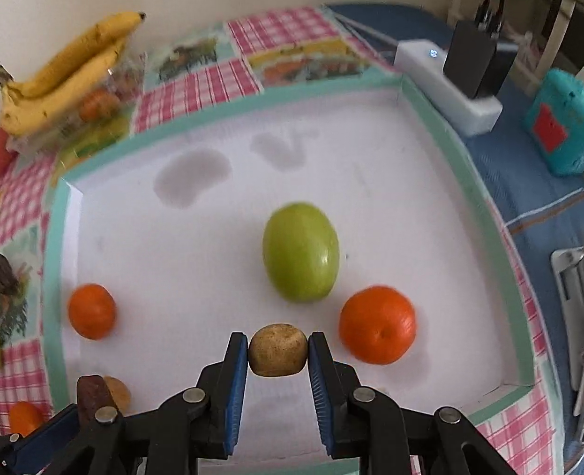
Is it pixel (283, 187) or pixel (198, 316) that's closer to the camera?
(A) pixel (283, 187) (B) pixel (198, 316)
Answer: B
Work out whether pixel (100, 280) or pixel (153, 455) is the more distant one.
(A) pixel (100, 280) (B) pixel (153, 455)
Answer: A
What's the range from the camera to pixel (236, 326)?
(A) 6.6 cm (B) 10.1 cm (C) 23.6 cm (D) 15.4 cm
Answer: D
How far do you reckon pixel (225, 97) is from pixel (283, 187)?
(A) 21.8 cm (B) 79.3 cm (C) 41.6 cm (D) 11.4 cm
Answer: D
